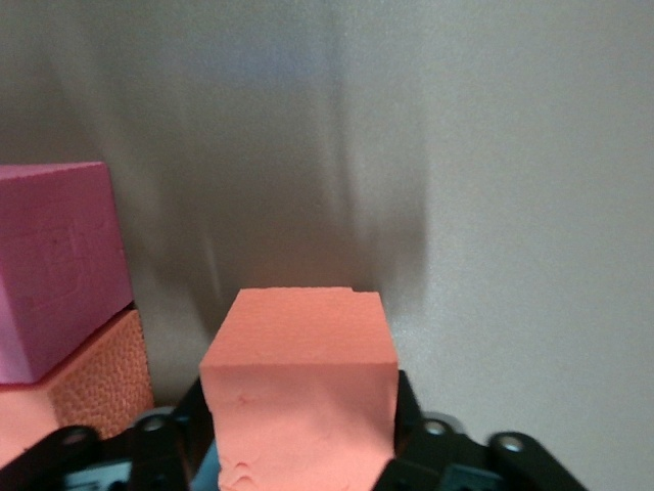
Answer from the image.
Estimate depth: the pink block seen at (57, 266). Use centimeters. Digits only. 12.7
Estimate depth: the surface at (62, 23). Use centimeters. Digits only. 14.3
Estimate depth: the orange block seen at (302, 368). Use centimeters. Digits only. 11.4
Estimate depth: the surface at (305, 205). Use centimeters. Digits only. 16.1
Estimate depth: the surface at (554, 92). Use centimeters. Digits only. 15.0
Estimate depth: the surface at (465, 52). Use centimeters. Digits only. 14.6
